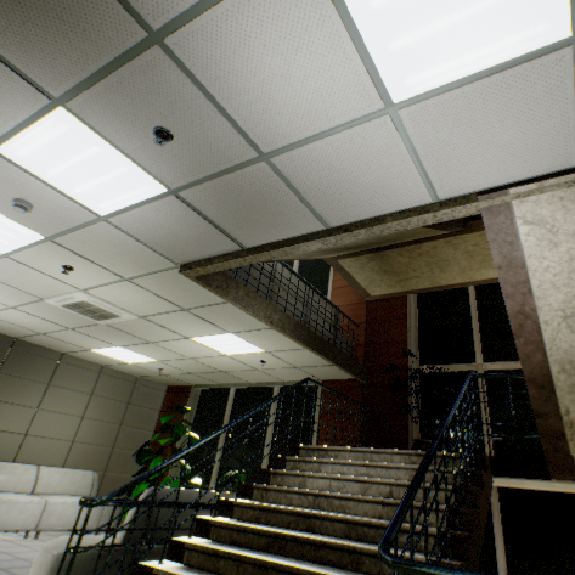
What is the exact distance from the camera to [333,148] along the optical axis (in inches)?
104

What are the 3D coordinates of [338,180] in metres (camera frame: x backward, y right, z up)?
(-2.94, 0.40, 0.84)

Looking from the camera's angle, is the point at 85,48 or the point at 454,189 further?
the point at 454,189

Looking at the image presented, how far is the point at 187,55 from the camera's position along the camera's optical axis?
220 centimetres

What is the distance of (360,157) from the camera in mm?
2682

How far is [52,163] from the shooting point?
3.32m

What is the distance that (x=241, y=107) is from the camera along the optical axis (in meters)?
2.47

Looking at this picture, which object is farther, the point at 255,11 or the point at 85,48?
the point at 85,48

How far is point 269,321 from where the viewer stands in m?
5.74

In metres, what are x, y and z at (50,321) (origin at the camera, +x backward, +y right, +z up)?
(-7.43, -4.13, -0.54)

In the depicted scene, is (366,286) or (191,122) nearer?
(191,122)

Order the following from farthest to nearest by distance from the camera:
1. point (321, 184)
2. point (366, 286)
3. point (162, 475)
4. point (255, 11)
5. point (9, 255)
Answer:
point (162, 475) → point (366, 286) → point (9, 255) → point (321, 184) → point (255, 11)

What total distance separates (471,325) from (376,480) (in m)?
4.35

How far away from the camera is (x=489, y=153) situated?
245 cm

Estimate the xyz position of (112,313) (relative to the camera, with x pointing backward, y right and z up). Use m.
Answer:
(-6.36, -2.65, -0.35)

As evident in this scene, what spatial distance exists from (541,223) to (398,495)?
3.10m

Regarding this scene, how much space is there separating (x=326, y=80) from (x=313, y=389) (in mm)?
7680

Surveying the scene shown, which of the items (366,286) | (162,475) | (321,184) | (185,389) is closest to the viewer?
(321,184)

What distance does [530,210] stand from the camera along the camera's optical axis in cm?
268

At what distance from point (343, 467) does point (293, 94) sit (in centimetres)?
433

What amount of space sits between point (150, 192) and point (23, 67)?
121 centimetres

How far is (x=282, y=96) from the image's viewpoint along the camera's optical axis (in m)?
2.34

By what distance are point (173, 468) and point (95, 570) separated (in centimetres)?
678
